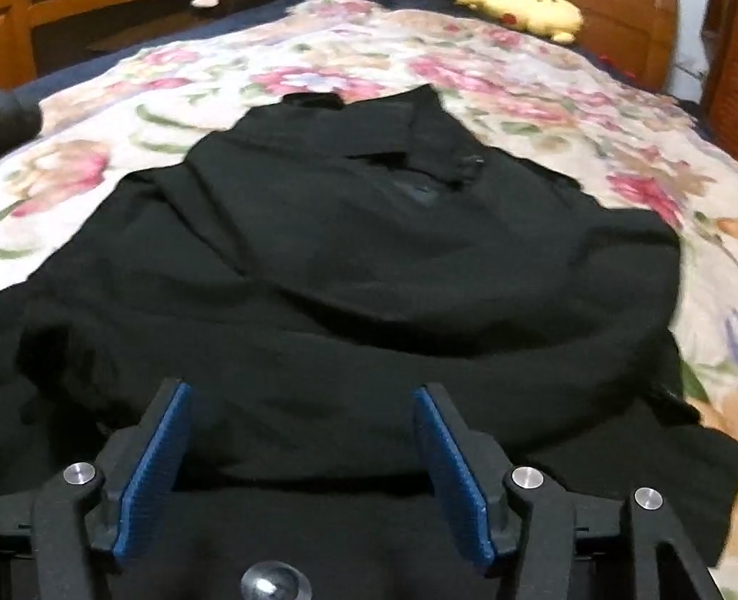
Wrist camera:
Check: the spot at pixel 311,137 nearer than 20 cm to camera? no
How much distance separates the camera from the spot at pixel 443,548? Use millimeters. 166
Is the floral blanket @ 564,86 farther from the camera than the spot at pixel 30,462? yes
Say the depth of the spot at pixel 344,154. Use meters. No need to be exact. 0.42
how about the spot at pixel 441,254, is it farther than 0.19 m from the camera yes
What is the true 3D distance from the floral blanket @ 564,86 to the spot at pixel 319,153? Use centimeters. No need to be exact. 97
